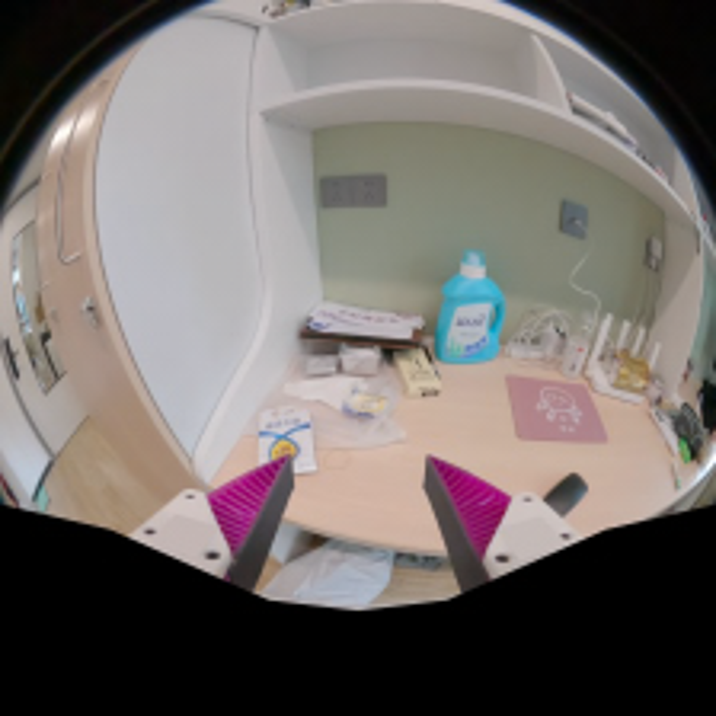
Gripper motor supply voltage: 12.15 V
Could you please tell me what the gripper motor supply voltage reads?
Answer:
It reads 12.15 V.
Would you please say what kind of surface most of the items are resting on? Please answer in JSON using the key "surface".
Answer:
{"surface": "light wooden desk"}
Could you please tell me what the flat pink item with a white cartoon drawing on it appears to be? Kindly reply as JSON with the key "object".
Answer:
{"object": "mouse pad"}
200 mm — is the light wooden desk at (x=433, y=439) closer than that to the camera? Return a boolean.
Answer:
False
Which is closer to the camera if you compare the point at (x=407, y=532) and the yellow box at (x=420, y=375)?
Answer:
The point at (x=407, y=532).
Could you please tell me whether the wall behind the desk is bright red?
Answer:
No, the wall behind the desk is a pale green.
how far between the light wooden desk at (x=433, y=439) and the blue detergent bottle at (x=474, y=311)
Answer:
Roughly 308 mm.
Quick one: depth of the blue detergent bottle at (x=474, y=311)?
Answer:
Roughly 599 mm.
